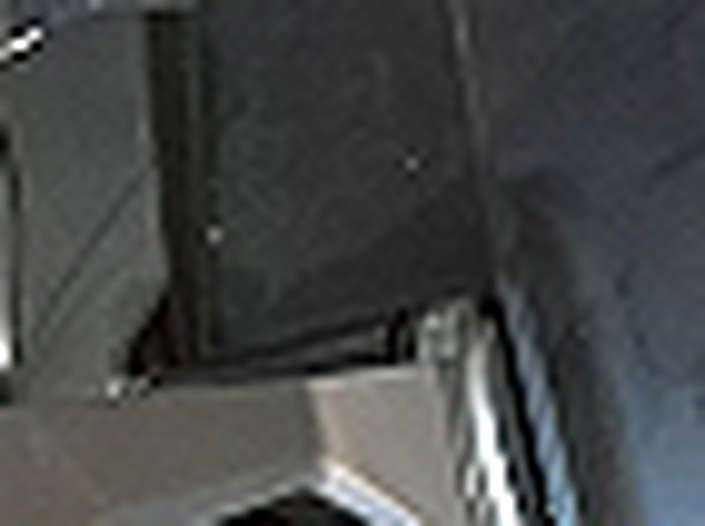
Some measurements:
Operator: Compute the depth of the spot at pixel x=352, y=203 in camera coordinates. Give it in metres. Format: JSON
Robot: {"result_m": 0.487}
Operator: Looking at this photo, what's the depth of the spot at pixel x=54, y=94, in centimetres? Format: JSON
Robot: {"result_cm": 55.6}
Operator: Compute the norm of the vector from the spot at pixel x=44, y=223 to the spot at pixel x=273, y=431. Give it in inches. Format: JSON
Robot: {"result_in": 14.3}
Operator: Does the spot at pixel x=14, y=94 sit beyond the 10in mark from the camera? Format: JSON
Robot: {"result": true}
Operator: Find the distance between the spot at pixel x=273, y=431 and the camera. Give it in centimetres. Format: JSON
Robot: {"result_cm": 22.2}
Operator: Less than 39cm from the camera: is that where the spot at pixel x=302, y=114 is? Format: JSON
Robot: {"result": false}
